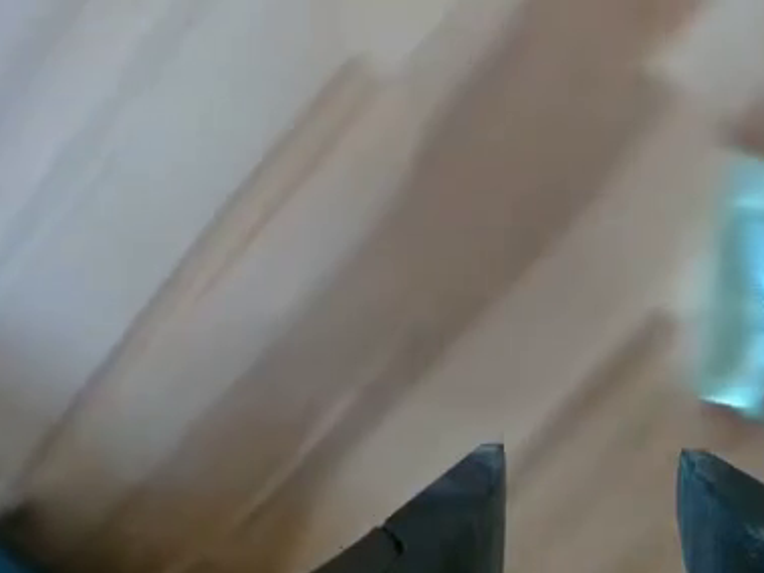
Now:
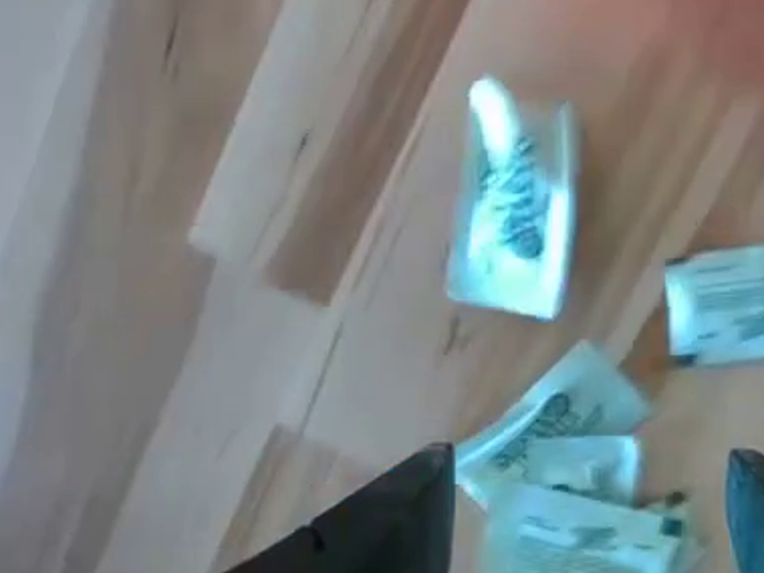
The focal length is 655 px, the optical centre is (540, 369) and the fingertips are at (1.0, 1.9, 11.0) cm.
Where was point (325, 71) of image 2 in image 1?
out of view
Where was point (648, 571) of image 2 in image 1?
out of view
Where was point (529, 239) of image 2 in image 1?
out of view
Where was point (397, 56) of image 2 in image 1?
out of view
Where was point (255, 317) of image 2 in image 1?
[691, 176]
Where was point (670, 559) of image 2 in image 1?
out of view
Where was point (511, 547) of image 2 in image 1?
out of view
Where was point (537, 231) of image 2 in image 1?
out of view
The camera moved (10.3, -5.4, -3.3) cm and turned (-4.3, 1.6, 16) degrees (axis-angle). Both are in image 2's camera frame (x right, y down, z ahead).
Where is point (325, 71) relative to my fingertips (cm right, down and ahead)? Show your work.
In image 1: out of view, so can't triangulate
Depth by eye ≈ 18.1 cm
Right of the camera = (x − centre x) × depth ÷ focal length = (325 − 540) × 18.1 ÷ 655 = -5.9 cm
Down from the camera = (y − centre y) × depth ÷ focal length = (71 − 369) × 18.1 ÷ 655 = -8.2 cm
From the fingertips = (right, down, depth) − fingertips = (-5.9, -8.2, 18.1) − (1.0, 1.9, 11.0) = (-6.9, -10.1, 7.1) cm
If I closed now, would that point be between the fingertips? no
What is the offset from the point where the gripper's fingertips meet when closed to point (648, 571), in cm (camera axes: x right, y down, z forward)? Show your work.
In image 1: out of view, so can't triangulate
Depth by eye ≈ 21.3 cm
Right of the camera = (x − centre x) × depth ÷ focal length = (648 − 540) × 21.3 ÷ 655 = 3.5 cm
Down from the camera = (y − centre y) × depth ÷ focal length = (571 − 369) × 21.3 ÷ 655 = 6.6 cm
From the fingertips = (right, down, depth) − fingertips = (3.5, 6.6, 21.3) − (1.0, 1.9, 11.0) = (2.5, 4.7, 10.3) cm
If I closed now, would that point be between the fingertips? no
